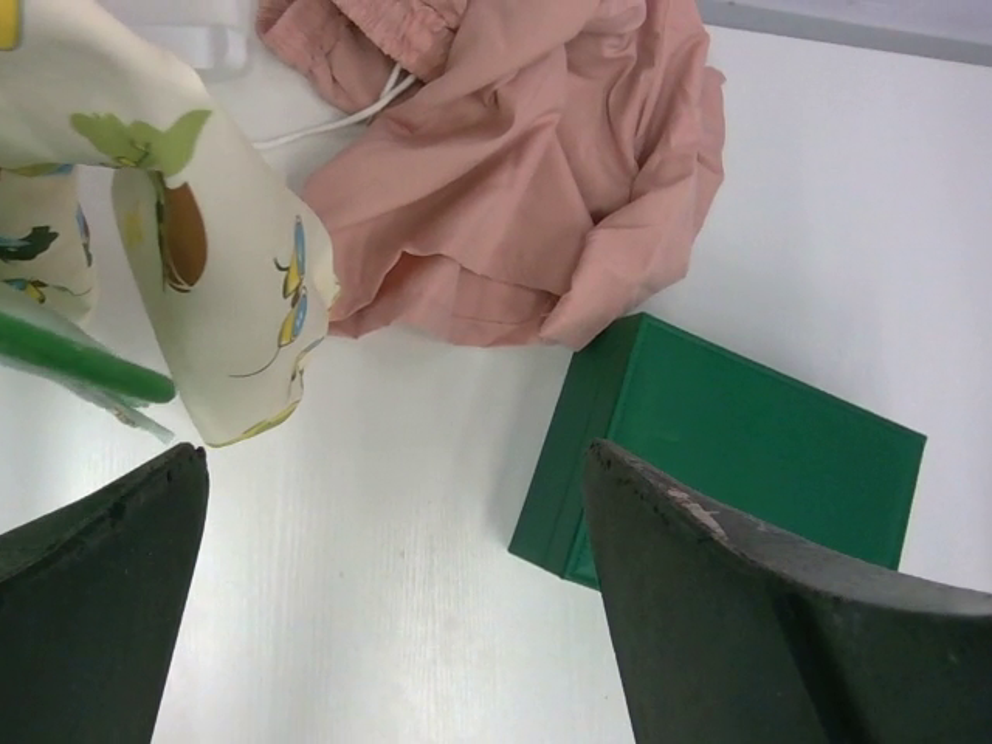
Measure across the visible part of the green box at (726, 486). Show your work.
Actual size ~ 24.0 cm
Endpoints: (550, 428), (902, 545)
Size in pixels = sqrt((902 - 550)**2 + (545 - 428)**2) = 371 px
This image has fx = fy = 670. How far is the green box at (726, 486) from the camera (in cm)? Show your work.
Depth = focal length * actual size / size in pixels = 670 * 24.0 / 371 = 43.3 cm
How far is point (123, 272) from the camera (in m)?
0.43
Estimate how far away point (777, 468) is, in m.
0.42
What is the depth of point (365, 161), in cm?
42.7
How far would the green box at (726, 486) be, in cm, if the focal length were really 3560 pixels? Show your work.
Depth = focal length * actual size / size in pixels = 3560 * 24.0 / 371 = 230.3 cm
